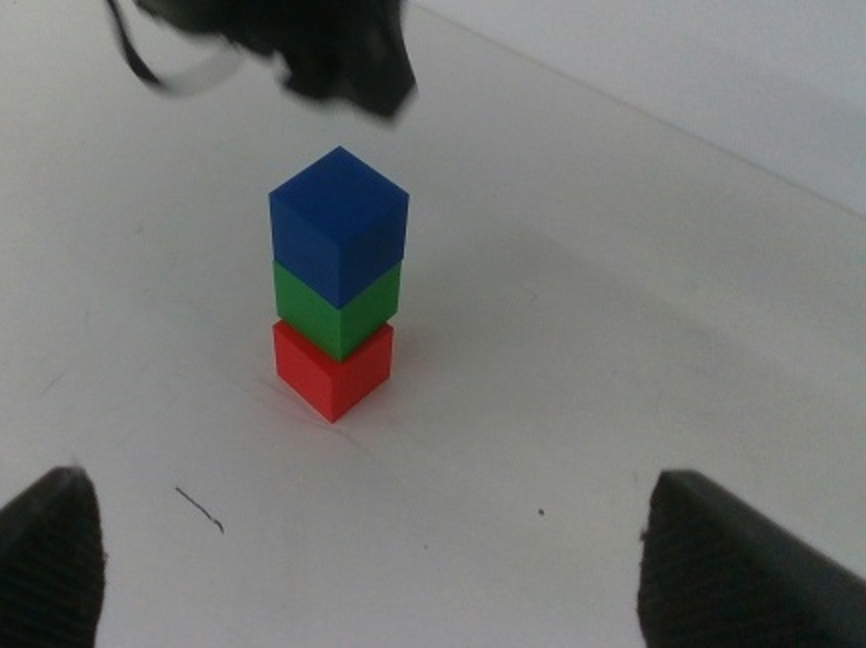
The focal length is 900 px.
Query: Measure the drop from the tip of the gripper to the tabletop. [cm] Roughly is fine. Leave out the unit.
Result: 35
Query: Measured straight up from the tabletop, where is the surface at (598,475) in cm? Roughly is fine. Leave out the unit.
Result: 0
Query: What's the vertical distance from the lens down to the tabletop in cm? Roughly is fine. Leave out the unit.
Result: 46
